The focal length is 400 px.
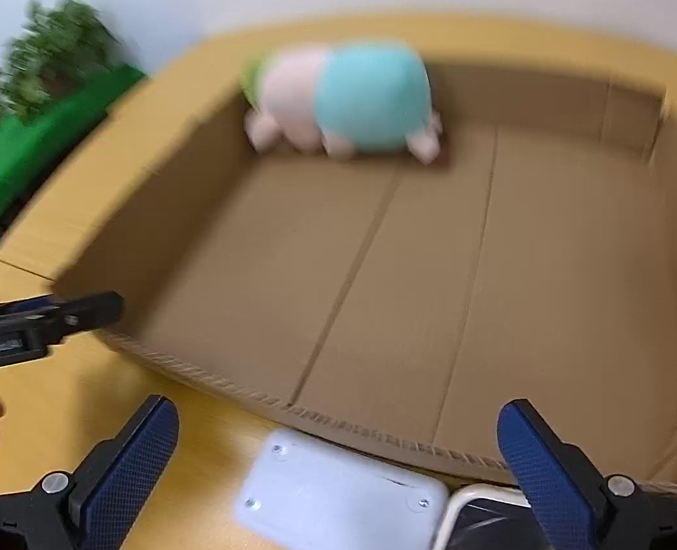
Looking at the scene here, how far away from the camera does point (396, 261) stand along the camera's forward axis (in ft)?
0.936

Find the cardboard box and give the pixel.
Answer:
(218,379)

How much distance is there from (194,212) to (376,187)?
16.8 centimetres

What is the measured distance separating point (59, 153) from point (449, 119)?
41.81 inches

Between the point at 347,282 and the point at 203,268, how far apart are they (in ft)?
0.411

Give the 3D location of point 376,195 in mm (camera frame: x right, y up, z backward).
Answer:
(32, 67, -331)

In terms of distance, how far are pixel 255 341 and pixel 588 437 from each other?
0.729 feet

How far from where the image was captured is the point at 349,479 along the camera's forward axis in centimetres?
18.2

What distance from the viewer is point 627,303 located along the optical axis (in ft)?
0.730

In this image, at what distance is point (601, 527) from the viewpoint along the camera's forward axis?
54 mm

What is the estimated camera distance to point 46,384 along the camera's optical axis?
0.924ft

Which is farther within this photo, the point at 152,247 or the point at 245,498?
the point at 152,247

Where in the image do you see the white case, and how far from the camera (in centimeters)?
(342,508), 17.4 centimeters

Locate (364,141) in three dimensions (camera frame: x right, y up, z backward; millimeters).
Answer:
(24, 120, -343)

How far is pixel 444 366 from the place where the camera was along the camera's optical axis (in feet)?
0.752

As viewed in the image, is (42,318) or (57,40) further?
(57,40)

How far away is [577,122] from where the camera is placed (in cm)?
32.9

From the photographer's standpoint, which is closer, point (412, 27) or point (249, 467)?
point (249, 467)

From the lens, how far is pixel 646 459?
0.161 meters
